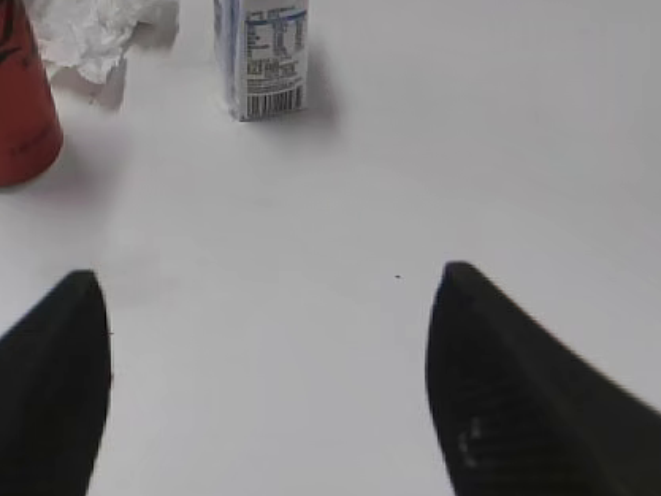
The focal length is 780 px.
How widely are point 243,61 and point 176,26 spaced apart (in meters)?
0.10

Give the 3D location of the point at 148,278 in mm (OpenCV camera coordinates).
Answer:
(-85, 14, 360)

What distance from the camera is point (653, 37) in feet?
1.57

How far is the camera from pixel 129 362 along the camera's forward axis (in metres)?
0.34

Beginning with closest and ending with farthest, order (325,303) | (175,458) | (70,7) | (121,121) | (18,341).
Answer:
(18,341)
(175,458)
(325,303)
(121,121)
(70,7)

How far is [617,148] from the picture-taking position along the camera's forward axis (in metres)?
0.43

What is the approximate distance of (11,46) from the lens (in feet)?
1.04

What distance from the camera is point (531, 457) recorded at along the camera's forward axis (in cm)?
8.6

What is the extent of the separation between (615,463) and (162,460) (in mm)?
266

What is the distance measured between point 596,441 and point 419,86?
0.38 meters

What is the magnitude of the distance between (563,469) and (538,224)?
328 mm

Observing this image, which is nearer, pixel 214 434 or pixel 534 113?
pixel 214 434

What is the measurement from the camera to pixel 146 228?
1.230 feet

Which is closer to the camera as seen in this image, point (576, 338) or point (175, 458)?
point (175, 458)

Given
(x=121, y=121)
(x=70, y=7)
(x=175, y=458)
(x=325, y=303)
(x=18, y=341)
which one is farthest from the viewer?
(x=70, y=7)

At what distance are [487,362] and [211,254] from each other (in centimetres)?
28.2

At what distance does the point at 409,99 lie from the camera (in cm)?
43.6

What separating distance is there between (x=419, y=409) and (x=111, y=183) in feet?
0.61

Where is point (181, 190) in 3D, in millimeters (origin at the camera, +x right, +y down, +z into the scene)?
(-75, -29, 389)

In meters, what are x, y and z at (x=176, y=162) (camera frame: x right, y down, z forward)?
(-0.080, -0.044, 0.399)

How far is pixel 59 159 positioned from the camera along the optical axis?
394mm

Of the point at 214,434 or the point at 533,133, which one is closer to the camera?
the point at 214,434

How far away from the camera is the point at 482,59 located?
458mm
